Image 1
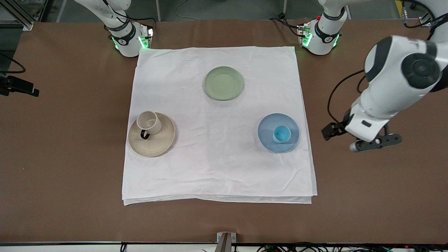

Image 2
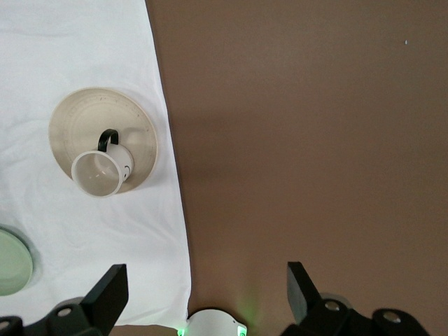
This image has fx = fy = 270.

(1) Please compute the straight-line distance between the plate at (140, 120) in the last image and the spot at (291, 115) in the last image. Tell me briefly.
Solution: Around 31.5 centimetres.
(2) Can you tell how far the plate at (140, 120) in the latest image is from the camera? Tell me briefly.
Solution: Roughly 56.2 centimetres.
